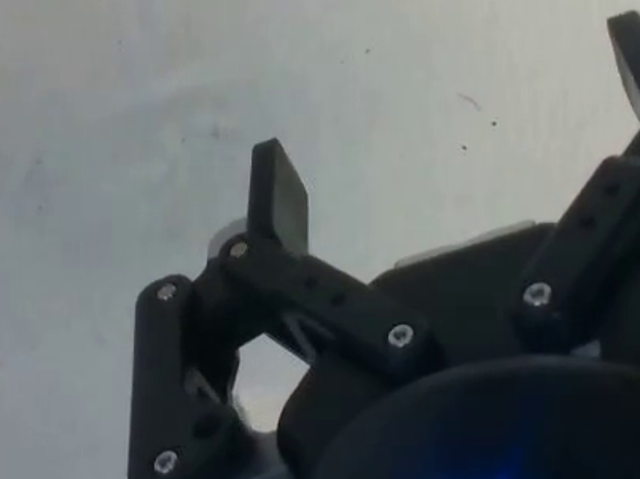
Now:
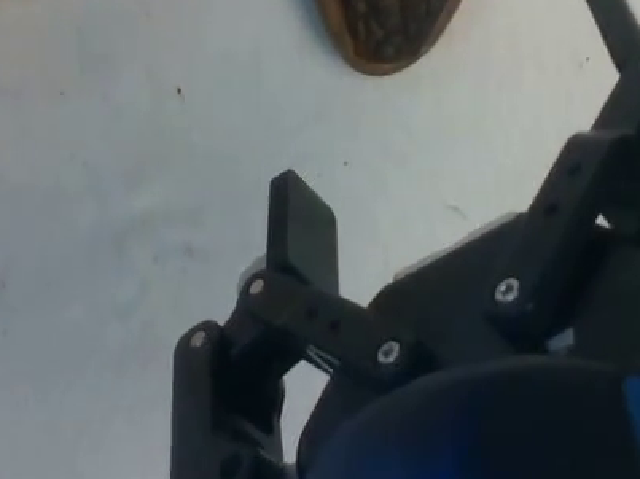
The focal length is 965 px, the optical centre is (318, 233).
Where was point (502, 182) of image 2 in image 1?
[517, 74]
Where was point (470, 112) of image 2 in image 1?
[489, 3]
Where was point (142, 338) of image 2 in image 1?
[169, 220]
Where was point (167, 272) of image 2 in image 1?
[195, 156]
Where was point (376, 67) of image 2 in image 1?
out of view
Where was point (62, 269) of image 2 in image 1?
[96, 150]
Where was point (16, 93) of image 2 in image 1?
out of view
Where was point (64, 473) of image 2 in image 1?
[92, 350]
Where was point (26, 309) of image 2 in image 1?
[60, 188]
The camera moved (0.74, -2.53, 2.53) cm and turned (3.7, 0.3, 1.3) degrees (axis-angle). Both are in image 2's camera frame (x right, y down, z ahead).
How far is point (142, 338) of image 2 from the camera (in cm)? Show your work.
Match in image 1: (169, 220)
Lens distortion: small
Without the rotation = (169, 220) rotated by (-3.7, -0.3, -1.3) degrees = (164, 286)
Disparity in y = 286 - 338 = -52 px
Pixels from centre = 286 - 233 = 53 px
Depth = (focal length × move down - pixels from centre × move ahead) / disparity = (965 × (-2.53) - 53 × 2.53) / (-52) = (-2441.45 - 134.09) / (-52) = -2575.54 / (-52) = 49.5 cm
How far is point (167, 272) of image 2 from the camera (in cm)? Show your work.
Match in image 1: (195, 156)
Lens distortion: small
Without the rotation = (195, 156) rotated by (-3.7, -0.3, -1.3) degrees = (189, 221)
Disparity in y = 221 - 272 = -51 px
Pixels from centre = 221 - 233 = -12 px
Depth = (focal length × move down - pixels from centre × move ahead) / disparity = (965 × (-2.53) - (-12) × 2.53) / (-51) = (-2441.45 - (-30.36)) / (-51) = -2411.09 / (-51) = 47.3 cm
